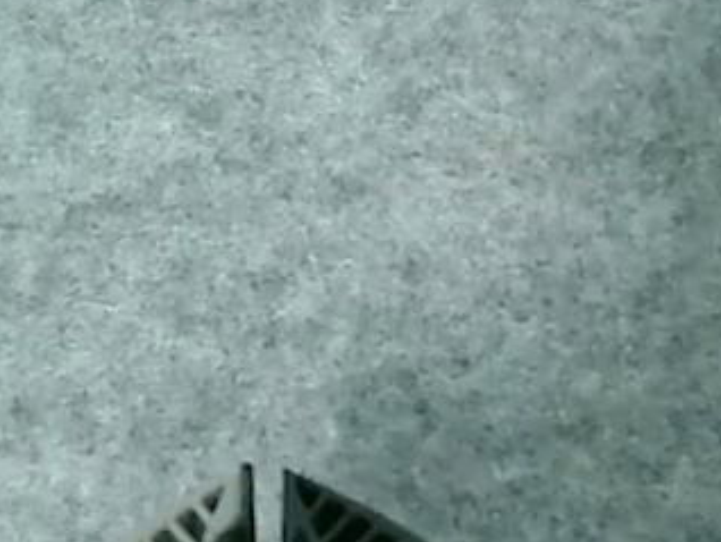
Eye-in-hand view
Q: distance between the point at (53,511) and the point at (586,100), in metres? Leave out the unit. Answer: 0.109
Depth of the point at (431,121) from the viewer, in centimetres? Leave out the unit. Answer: 16.9
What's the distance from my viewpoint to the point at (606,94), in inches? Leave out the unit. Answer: 6.6
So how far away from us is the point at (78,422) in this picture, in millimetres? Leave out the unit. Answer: 165
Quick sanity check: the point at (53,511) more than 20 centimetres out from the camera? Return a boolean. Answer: false
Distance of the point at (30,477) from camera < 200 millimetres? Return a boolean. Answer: true
